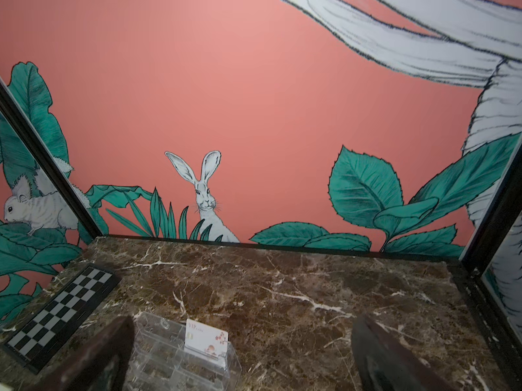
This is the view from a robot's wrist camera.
Input: More than 1 inch wide: is that true of the white credit card? Answer yes or no.
Output: yes
Input: which is nearer, the chequered board or the white credit card
Reply in plain English.
Output: Of the chequered board and the white credit card, the lower depth value goes to the white credit card.
